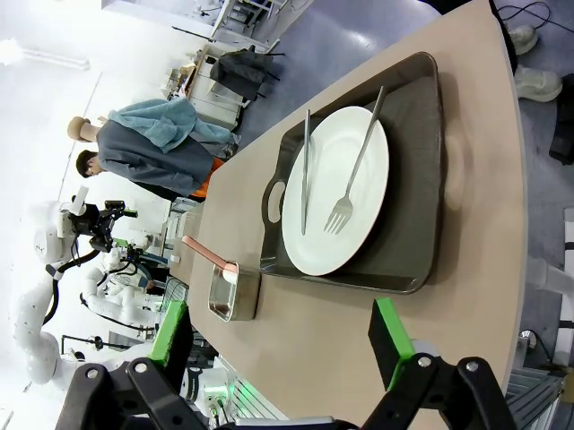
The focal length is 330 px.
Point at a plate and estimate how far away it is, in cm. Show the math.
Pixel: (336, 193)
Edge pixels: (309, 274), (361, 107)
Apparent size = sqrt((361 - 309)^2 + (274 - 107)^2) = 175 px
Physical size ≈ 25.4 cm
Depth = focal length * physical size / apparent size = 330 * 25.4 / 175 = 47.9 cm
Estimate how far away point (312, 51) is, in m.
2.766
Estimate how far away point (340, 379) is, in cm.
38.8
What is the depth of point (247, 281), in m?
0.639
